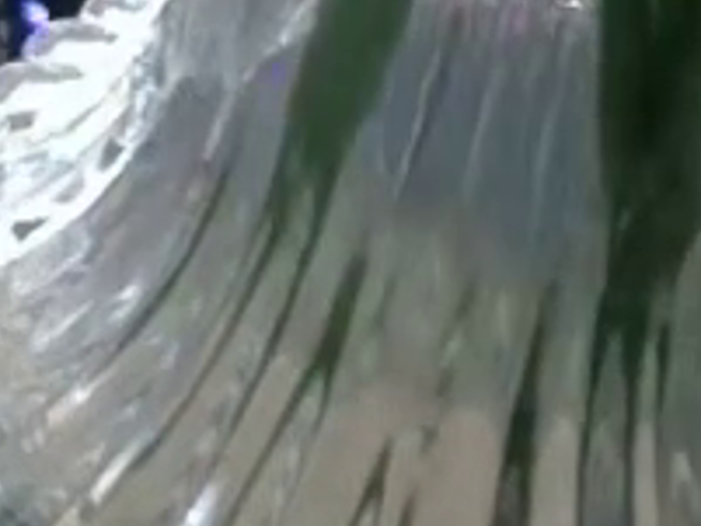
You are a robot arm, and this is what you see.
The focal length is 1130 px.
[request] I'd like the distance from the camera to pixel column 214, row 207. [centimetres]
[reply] 6.2 cm
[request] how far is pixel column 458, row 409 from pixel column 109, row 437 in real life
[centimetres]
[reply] 1.9 cm
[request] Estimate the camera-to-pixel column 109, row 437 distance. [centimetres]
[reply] 6.1 cm
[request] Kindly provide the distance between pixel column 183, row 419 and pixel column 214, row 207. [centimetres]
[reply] 1.2 cm
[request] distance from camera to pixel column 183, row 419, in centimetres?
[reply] 6.0 cm
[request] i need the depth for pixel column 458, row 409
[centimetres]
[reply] 5.9 cm
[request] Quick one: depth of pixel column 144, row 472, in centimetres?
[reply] 6.0 cm
